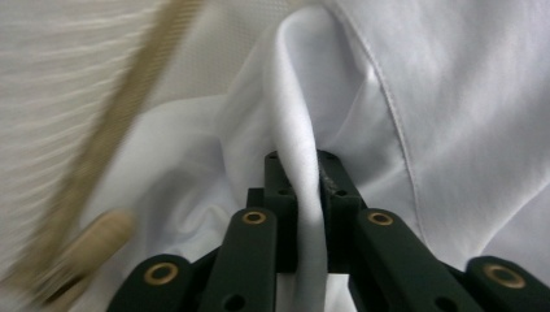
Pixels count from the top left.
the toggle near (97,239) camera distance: 4.5 inches
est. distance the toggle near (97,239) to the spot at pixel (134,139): 2.4 inches
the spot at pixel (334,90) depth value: 4.2 inches
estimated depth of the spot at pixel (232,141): 5.7 inches
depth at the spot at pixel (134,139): 6.2 inches
